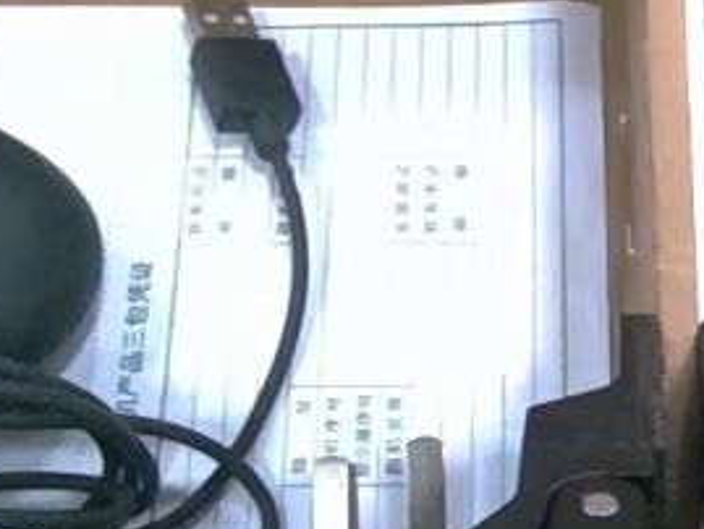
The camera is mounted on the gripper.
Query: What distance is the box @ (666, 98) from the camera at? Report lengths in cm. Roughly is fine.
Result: Depth: 16cm.
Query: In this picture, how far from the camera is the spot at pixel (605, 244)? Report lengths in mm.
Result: Close to 222mm.
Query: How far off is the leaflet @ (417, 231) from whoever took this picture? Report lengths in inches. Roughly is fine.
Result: It's about 9in away.
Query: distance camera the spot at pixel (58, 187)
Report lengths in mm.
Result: Roughly 228mm.
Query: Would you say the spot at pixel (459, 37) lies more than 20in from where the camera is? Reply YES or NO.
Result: NO
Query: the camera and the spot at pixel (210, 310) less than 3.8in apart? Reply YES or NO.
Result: NO
